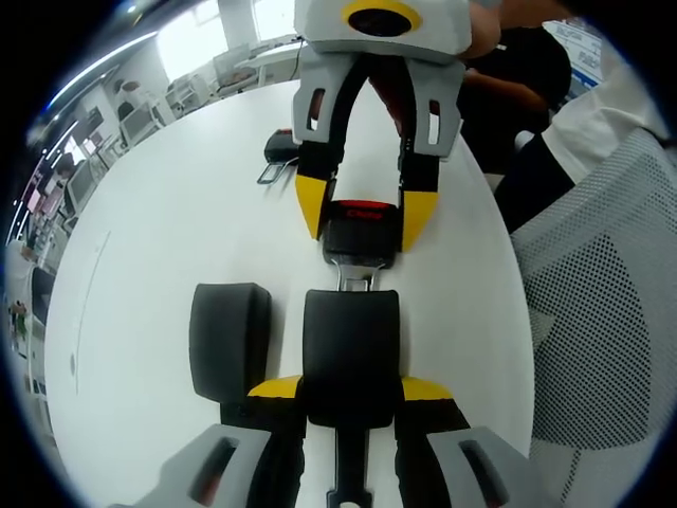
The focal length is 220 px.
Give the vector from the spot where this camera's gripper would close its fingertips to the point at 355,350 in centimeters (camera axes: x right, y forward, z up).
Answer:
(0.1, -1.5, 2.1)

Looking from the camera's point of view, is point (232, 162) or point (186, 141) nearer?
point (232, 162)

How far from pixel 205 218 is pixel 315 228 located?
12.6 centimetres

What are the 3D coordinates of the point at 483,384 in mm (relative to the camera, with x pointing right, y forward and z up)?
(91, 116, -76)

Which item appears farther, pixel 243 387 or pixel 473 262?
pixel 473 262

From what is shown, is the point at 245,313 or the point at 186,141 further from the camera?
the point at 186,141

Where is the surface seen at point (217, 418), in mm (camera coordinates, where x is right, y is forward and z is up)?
(-91, 112, -104)

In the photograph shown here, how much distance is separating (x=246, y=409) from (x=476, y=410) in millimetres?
136

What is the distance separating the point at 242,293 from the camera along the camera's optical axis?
0.400 feet

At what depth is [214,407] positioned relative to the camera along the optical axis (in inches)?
4.56

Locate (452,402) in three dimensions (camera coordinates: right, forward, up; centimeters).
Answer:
(4.2, 7.2, -5.3)

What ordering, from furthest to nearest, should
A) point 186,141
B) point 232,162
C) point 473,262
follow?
point 186,141 > point 232,162 > point 473,262

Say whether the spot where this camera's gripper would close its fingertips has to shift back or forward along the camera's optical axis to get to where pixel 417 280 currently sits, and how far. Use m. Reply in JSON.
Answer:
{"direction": "forward", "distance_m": 0.036}

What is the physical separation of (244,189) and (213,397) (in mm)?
188

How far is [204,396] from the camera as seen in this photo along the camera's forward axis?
0.101 metres

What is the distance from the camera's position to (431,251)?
0.161 m

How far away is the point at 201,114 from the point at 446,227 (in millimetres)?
574

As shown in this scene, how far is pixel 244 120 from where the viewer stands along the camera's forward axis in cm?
28.5

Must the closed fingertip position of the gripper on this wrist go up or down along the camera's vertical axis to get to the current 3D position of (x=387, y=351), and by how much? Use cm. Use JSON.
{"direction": "up", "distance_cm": 2.0}

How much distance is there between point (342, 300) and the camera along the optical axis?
11.0 centimetres

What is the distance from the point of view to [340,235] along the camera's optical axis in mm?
144

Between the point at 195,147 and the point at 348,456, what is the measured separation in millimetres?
427

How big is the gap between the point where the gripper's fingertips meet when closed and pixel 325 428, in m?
0.041

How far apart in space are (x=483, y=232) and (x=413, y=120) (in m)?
0.115

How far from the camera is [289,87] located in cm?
35.4

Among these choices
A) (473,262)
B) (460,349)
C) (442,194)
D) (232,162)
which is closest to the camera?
(460,349)

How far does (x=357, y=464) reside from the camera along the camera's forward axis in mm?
82
